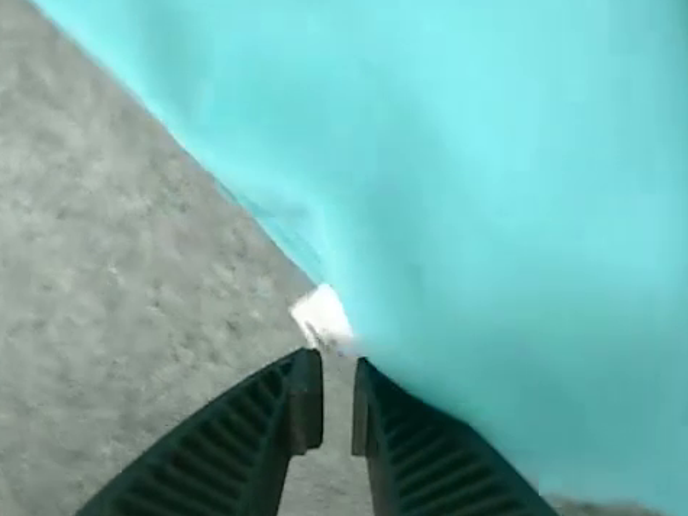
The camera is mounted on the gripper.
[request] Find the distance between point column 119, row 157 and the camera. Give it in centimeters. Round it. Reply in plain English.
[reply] That's 14 centimetres.
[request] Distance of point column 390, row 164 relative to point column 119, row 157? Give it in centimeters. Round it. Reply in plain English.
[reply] approx 6 centimetres
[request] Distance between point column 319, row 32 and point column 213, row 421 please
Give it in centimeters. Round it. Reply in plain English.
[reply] Looks like 7 centimetres.
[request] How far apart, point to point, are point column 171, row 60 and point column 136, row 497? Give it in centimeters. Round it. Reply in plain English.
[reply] About 8 centimetres.
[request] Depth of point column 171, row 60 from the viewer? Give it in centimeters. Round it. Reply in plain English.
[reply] 13 centimetres, roughly.
